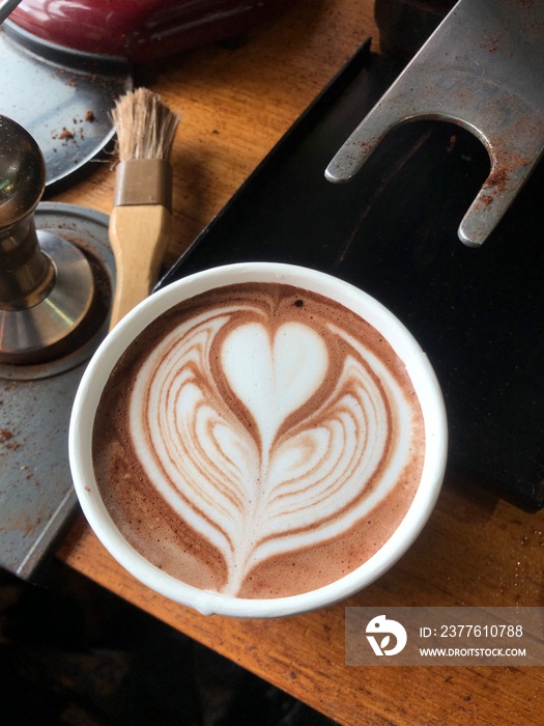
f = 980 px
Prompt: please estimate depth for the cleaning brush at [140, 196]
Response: 33.0 centimetres.

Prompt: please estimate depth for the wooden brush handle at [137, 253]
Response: 32.5 centimetres.

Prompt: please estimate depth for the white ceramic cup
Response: 28.6 centimetres.

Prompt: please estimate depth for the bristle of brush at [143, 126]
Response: 33.5 centimetres.

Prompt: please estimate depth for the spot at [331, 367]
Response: 28.2 centimetres.

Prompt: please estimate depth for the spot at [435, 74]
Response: 30.7 centimetres.

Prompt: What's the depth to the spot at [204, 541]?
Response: 26.8 centimetres.

